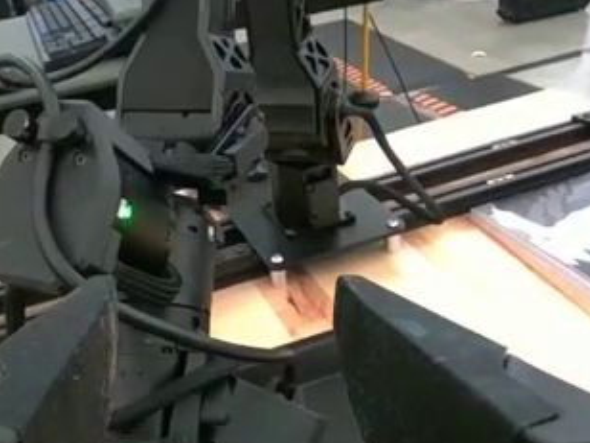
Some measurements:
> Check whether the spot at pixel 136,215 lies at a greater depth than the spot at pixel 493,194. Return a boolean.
false
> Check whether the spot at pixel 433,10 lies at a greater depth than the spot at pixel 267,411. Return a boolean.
true
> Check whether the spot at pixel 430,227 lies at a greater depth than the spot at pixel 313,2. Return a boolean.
false
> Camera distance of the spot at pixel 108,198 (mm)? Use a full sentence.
The image puts the spot at pixel 108,198 at a depth of 227 millimeters.
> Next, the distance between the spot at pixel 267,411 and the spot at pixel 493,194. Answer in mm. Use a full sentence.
The spot at pixel 267,411 and the spot at pixel 493,194 sit about 382 millimeters from each other.
